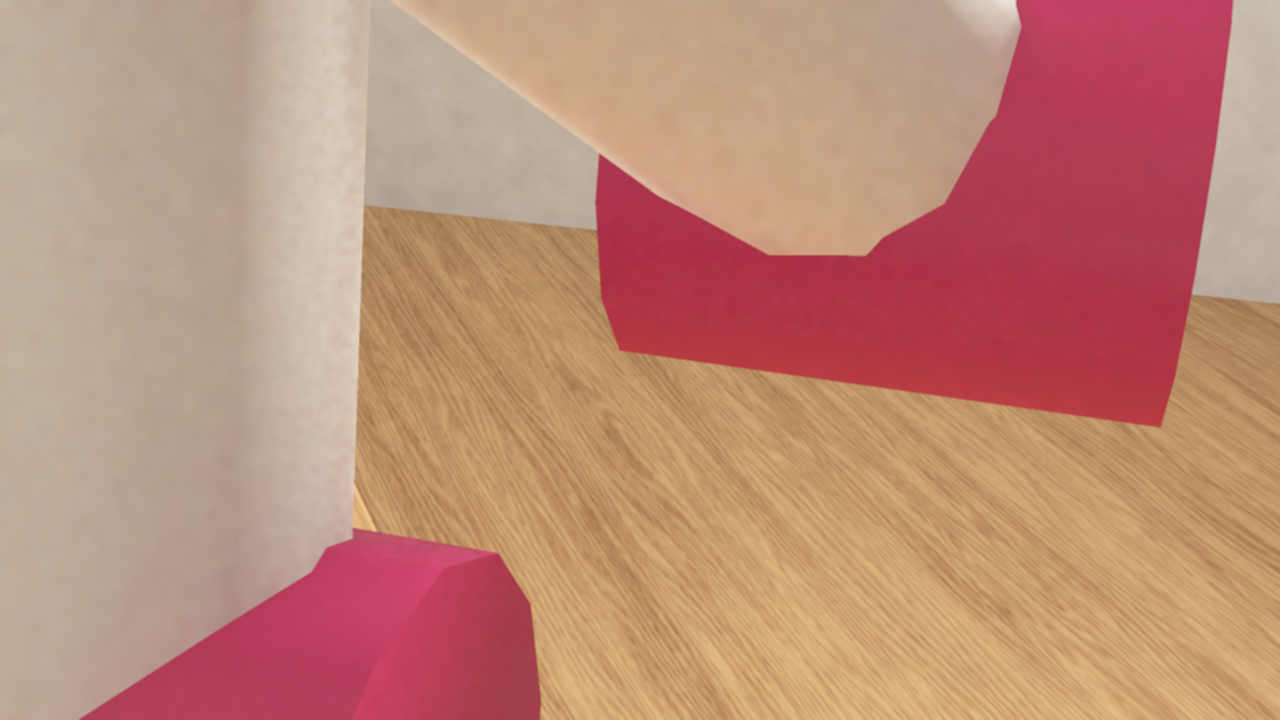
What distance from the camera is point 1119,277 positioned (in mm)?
298

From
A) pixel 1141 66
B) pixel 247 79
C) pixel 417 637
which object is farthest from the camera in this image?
pixel 1141 66

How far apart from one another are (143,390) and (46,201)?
2.4 cm

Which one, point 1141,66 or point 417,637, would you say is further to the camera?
point 1141,66

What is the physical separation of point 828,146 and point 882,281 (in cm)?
3.9

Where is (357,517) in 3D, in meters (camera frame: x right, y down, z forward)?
(-0.101, 0.056, 0.616)

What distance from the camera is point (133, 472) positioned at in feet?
0.64

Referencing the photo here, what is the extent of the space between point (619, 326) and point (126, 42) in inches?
6.70

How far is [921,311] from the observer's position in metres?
0.31

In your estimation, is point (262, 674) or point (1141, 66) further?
point (1141, 66)

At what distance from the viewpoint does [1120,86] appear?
29.4cm

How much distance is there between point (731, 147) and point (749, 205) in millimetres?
21

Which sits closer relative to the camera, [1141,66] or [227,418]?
[227,418]

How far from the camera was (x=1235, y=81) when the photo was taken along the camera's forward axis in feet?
7.98

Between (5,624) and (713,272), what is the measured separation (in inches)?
6.30

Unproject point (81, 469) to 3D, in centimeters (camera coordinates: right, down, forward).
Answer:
(-6.2, 1.2, 19.1)

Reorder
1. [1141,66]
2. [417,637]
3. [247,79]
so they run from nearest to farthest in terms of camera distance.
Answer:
[247,79]
[417,637]
[1141,66]

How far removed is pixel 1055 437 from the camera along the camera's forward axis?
2.14 m

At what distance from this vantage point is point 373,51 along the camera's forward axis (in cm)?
271.1

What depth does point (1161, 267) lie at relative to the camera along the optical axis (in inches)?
11.60

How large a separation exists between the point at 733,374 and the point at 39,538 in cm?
209.6

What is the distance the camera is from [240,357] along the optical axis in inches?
7.82

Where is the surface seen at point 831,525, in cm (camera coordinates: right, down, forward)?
(21.5, 18.6, 192.9)
